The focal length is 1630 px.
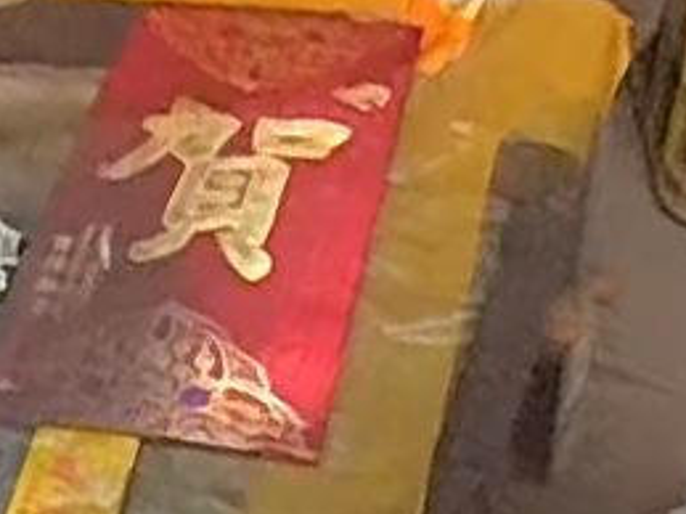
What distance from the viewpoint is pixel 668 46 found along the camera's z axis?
1.220 m

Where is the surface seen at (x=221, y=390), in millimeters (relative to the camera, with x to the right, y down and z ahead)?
(-29, 32, 383)

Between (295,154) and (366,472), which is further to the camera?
(295,154)

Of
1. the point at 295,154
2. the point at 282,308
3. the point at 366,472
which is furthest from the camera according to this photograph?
the point at 295,154

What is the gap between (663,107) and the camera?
49.39 inches

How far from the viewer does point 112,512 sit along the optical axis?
359 millimetres

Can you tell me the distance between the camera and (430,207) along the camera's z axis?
43.0 centimetres

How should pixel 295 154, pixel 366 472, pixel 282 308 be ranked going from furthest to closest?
pixel 295 154
pixel 282 308
pixel 366 472

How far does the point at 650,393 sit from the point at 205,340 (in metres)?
0.834

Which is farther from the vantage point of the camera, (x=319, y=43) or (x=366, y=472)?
(x=319, y=43)

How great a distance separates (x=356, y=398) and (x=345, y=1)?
0.552ft

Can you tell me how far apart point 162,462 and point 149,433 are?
0.010 meters

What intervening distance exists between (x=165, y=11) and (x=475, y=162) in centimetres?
11.9

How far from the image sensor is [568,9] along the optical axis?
19.78 inches

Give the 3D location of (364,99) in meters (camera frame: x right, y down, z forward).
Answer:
(0.006, -0.044, 0.463)

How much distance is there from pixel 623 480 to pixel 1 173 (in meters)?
0.786

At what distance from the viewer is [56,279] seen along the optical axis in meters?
0.413

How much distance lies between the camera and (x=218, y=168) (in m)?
0.439

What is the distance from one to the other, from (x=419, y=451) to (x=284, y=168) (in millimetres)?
103

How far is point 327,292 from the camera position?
1.336ft

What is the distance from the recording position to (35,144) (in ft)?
1.499

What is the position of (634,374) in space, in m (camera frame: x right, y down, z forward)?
(0.211, 0.086, 1.187)

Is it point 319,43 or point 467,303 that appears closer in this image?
point 467,303
